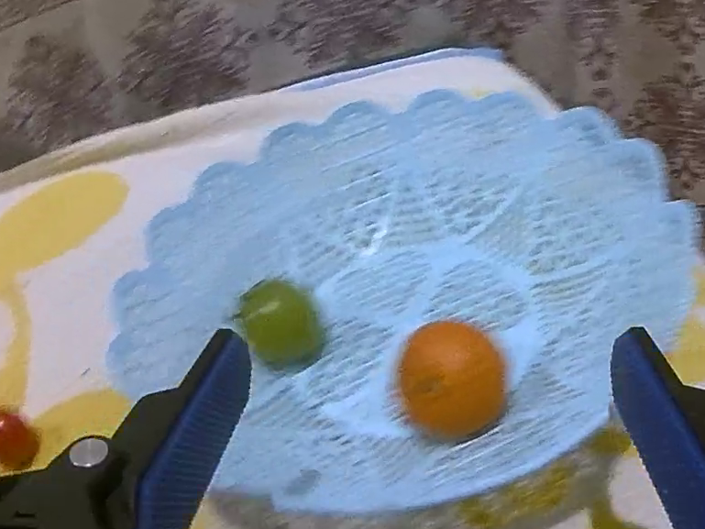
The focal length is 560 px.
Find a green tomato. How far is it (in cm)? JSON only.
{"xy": [276, 311], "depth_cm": 21.0}
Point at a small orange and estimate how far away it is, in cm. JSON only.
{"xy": [449, 373], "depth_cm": 16.7}
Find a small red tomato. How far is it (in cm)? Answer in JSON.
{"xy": [11, 439], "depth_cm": 18.5}
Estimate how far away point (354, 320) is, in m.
0.236
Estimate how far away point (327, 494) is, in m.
0.131
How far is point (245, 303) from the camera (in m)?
0.214
